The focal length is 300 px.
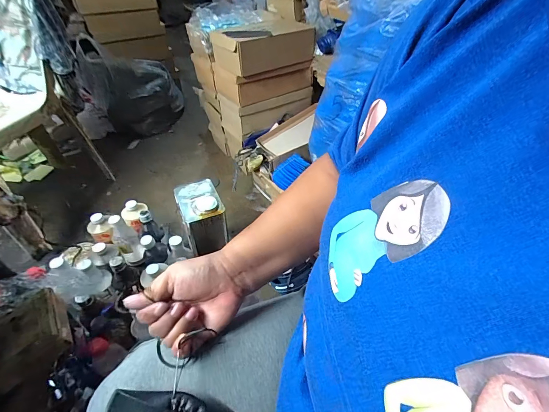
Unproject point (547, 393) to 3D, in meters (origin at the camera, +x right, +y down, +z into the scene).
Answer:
(0.096, 0.066, 0.100)

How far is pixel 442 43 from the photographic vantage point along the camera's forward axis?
17.2cm

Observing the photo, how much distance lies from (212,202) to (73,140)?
102.2cm

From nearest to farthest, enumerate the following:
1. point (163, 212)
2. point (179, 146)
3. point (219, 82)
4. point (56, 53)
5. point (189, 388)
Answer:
point (189, 388), point (56, 53), point (219, 82), point (163, 212), point (179, 146)

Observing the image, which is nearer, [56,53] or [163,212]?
[56,53]

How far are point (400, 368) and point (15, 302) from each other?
2.068ft

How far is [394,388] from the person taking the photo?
141 mm

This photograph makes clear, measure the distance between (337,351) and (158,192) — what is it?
1.146 meters

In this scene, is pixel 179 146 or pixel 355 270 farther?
pixel 179 146

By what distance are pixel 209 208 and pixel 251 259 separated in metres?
0.480

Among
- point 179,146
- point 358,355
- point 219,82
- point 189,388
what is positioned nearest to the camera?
point 358,355

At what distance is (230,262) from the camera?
0.328 metres

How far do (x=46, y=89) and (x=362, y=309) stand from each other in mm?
1124

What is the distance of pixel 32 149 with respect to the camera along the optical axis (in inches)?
52.67

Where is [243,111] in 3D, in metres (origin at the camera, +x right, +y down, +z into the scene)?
(-0.106, -0.325, 1.043)

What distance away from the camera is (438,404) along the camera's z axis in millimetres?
123

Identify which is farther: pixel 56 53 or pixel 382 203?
pixel 56 53

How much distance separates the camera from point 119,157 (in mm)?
1284

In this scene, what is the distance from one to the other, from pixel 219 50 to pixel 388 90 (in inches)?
33.49

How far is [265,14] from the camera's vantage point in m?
1.140

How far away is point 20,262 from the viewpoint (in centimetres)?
93.6

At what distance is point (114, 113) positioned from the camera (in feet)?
4.673

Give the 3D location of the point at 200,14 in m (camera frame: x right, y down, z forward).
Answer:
(-0.262, -0.688, 1.099)
